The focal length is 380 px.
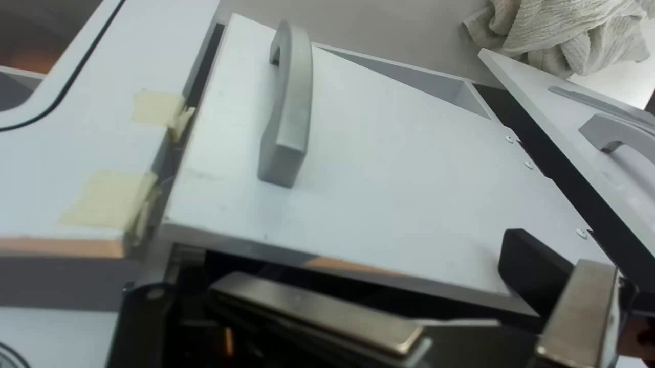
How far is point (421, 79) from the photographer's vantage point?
0.394 meters

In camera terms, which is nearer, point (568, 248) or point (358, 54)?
point (568, 248)

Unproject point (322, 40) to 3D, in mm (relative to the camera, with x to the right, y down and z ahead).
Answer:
(-7, -165, 425)

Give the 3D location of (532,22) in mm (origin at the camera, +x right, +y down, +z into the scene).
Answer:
(205, -165, 377)

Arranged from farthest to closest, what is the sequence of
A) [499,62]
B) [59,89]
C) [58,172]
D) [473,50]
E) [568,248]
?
1. [473,50]
2. [499,62]
3. [568,248]
4. [59,89]
5. [58,172]

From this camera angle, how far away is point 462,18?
0.422 m

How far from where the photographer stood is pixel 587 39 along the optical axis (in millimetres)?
386

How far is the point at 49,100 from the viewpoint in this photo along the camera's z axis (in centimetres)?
12.4

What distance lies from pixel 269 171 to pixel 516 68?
1.161 feet

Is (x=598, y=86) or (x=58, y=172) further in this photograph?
(x=598, y=86)

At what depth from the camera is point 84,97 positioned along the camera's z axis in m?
0.131

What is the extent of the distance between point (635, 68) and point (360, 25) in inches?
13.90

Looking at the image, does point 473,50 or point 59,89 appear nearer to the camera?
point 59,89

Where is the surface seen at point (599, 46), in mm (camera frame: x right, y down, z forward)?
(290, -150, 402)

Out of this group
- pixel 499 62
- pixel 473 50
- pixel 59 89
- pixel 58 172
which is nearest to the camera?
pixel 58 172

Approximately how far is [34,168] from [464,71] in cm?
45.7

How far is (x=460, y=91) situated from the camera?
0.398 metres

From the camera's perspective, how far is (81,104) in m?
0.128

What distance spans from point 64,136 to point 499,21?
0.416m

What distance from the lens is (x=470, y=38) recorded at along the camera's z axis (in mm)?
433

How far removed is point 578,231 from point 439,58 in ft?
0.958

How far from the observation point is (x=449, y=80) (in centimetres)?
39.7
